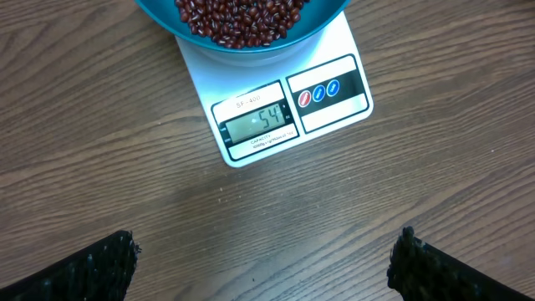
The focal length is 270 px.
please estimate depth for the display at (264,119)
The display at (264,119) appears at a camera distance of 25.0 centimetres.
Is the display at (264,119) more than 5 centimetres in width?
no
Estimate the distance between the camera and the scale at (281,95).
The scale at (281,95) appears at a camera distance of 24.8 centimetres.
The display at (264,119) — real length?
From one end to the other, the display at (264,119) is roughly 5.1 centimetres.
